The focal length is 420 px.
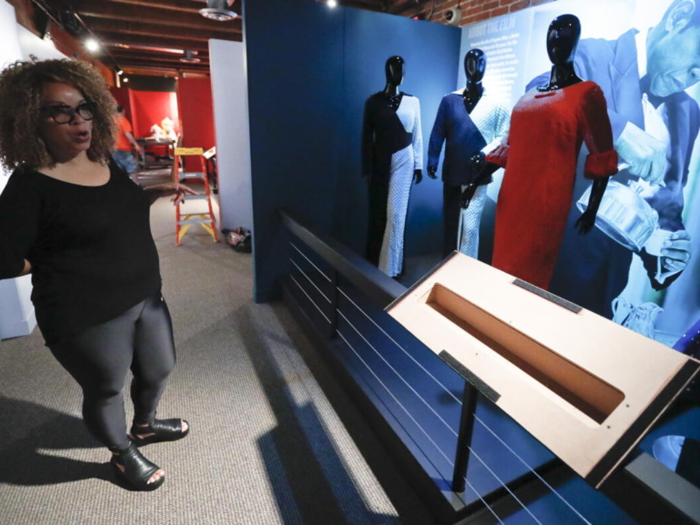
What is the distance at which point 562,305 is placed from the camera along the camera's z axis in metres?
0.96

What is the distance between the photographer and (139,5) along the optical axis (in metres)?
5.58

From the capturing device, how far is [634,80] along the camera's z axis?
2.27 metres

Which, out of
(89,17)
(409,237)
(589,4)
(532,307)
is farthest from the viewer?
(89,17)

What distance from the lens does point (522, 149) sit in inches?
96.9

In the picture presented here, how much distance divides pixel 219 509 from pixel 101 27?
7.60m

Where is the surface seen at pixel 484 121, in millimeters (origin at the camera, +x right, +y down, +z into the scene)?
(952, -996, 2988)

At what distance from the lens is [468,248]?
3160 mm

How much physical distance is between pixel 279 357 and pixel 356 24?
238cm

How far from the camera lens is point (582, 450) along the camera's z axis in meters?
0.72

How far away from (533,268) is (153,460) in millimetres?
2247

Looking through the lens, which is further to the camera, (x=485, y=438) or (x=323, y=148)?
(x=323, y=148)

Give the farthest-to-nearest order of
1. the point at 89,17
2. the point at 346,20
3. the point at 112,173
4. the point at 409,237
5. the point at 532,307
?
the point at 89,17
the point at 409,237
the point at 346,20
the point at 112,173
the point at 532,307

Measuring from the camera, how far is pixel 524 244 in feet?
8.44

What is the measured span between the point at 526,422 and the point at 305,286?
247cm

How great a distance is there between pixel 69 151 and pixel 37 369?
5.90 feet

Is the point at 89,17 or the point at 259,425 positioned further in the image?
the point at 89,17

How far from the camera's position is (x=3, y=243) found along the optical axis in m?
1.07

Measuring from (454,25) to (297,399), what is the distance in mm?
3548

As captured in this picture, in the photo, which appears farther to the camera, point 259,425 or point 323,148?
point 323,148

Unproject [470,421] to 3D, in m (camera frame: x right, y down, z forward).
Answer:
(0.37, 0.49, 1.29)

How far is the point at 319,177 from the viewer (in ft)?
10.7

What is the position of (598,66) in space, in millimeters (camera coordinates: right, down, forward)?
(1416, -1117, 2415)
